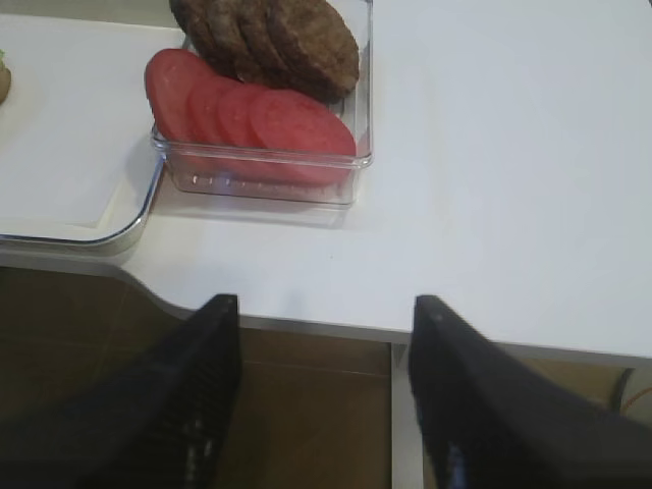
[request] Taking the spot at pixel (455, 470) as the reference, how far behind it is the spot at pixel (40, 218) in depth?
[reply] Roughly 22.0 cm.
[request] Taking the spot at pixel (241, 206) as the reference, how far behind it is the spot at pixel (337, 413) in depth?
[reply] Roughly 74.9 cm.
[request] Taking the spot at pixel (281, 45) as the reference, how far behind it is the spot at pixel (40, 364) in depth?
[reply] Roughly 75.3 cm.
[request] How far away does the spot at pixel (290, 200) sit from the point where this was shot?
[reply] The spot at pixel (290, 200) sits about 33.4 cm away.
